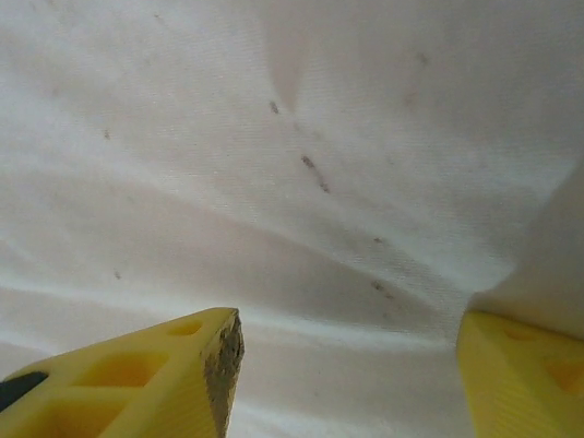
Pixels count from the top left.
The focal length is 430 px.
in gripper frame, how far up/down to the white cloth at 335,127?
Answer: Up: 4.2 centimeters.
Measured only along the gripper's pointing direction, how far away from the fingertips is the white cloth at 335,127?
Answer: 1.4 centimeters.
